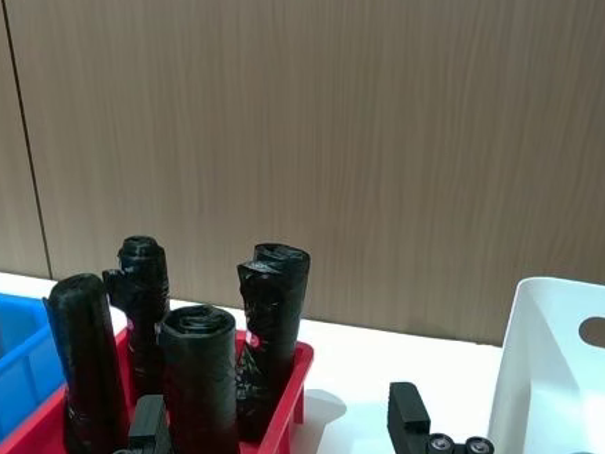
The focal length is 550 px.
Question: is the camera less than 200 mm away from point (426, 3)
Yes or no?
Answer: No

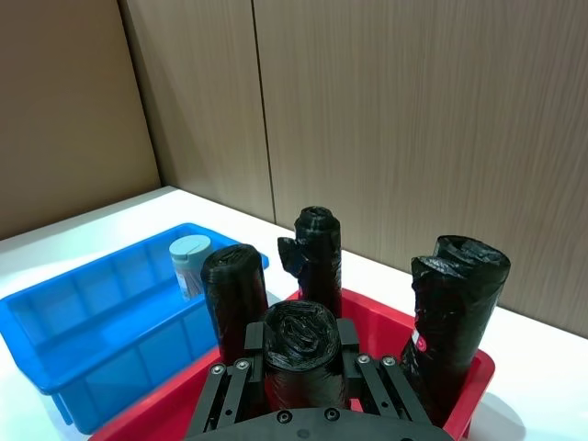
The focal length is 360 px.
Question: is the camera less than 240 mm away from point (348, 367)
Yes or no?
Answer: Yes

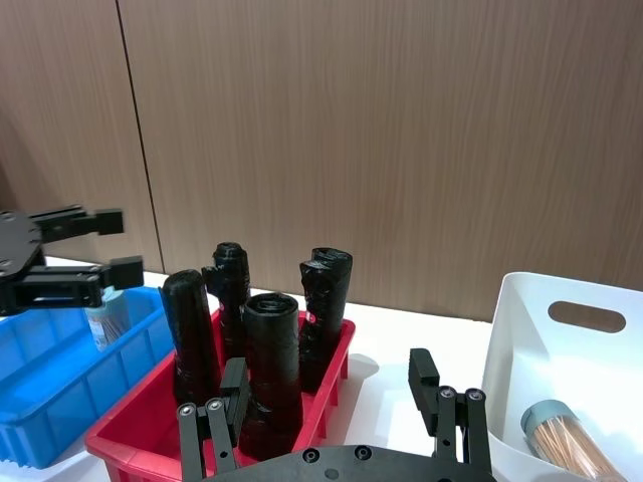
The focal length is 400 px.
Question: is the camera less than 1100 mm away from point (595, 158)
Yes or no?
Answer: Yes

